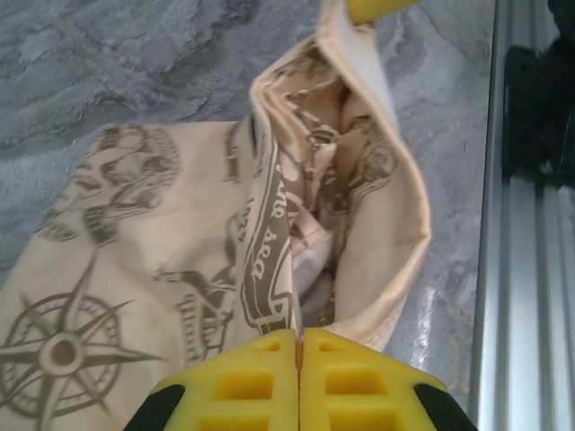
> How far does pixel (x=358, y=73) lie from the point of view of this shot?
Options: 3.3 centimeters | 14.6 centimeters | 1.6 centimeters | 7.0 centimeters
14.6 centimeters
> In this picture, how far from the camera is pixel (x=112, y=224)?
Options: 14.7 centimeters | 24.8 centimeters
24.8 centimeters
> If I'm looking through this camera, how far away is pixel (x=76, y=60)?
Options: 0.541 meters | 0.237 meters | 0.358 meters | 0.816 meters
0.358 meters
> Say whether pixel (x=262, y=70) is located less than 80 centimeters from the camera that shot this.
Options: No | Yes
Yes
